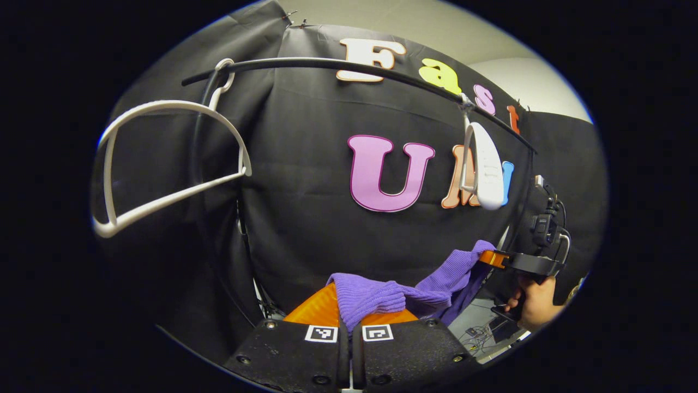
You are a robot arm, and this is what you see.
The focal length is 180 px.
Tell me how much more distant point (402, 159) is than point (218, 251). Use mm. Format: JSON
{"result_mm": 221}

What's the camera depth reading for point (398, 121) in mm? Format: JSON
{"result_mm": 545}

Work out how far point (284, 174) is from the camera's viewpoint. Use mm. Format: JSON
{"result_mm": 485}

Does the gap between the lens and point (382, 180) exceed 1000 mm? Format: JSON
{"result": false}

